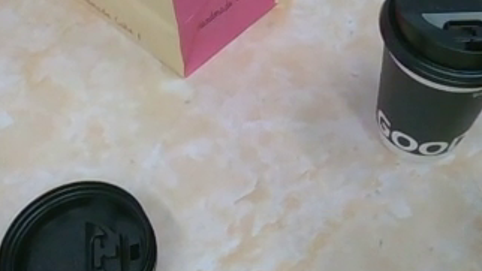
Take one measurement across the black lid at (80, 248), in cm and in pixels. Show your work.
True size ≈ 9.3 cm
Endpoints: (2, 243), (155, 254)
Size in pixels = sqrt((155 - 2)^2 + (254 - 243)^2) = 153 px
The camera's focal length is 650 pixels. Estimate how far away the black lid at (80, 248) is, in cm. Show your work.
Distance from the camera = focal length * true size / size in pixels = 650 * 9.3 / 153 = 39.5 cm
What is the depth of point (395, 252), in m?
0.433
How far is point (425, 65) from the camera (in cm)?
36.8
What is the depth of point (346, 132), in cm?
47.7
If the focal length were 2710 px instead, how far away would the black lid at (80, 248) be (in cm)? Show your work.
Distance from the camera = focal length * true size / size in pixels = 2710 * 9.3 / 153 = 164.7 cm
